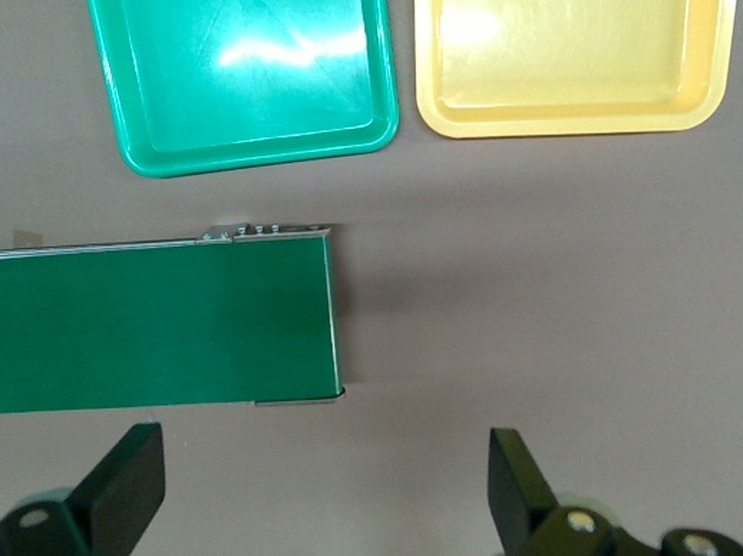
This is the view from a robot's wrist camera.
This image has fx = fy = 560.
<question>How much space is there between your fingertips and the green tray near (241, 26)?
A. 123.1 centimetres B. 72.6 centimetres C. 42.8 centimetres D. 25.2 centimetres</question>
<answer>C. 42.8 centimetres</answer>
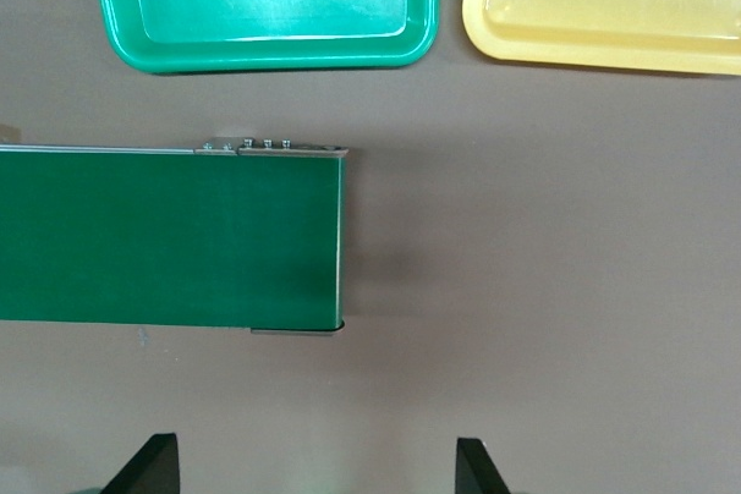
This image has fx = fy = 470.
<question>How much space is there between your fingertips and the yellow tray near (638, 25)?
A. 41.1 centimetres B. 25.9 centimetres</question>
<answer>A. 41.1 centimetres</answer>
